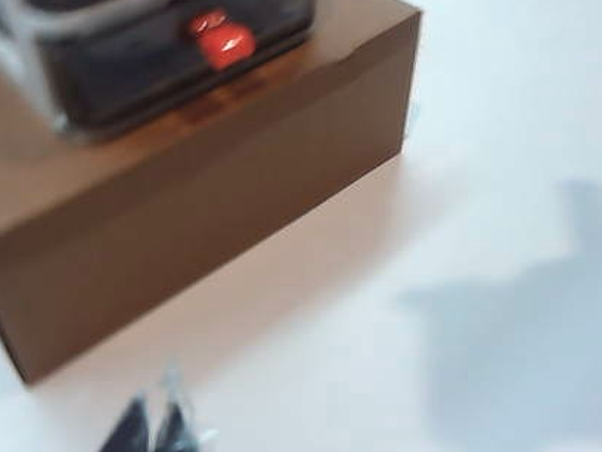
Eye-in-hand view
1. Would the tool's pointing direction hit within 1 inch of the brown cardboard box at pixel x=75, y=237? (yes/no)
no
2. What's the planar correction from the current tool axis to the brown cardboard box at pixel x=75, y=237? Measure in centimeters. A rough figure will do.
left by 5 centimeters, down by 7 centimeters
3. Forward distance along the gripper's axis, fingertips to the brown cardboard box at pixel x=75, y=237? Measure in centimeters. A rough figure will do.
14 centimeters
